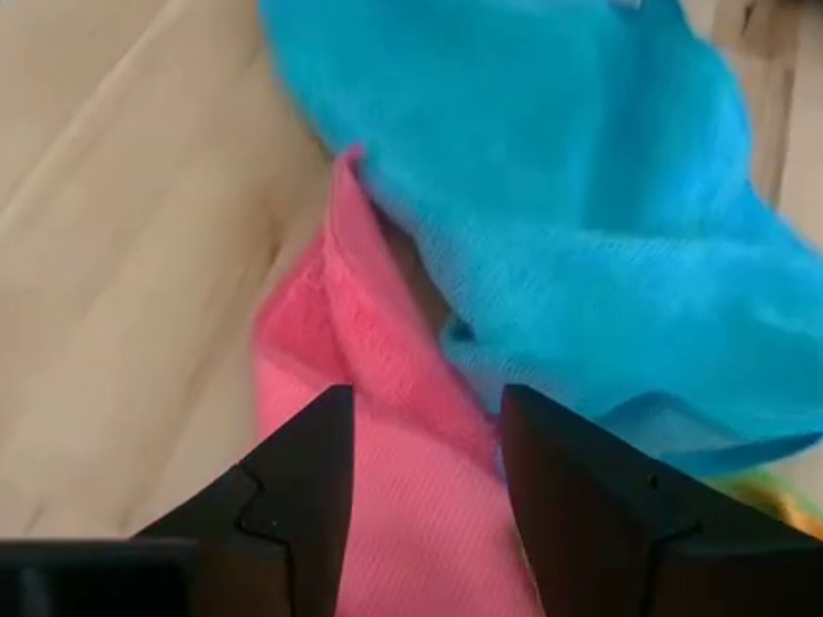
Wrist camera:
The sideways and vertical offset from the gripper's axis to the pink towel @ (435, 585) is 0.5cm right and 7.9cm down.
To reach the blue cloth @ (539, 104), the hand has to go right.
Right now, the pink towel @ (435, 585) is 8.8cm from the gripper tips.
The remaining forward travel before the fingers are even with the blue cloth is 17.0cm.
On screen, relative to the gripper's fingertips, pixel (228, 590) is lower.
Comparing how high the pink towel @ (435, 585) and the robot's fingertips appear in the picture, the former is lower.
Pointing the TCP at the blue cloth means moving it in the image up.
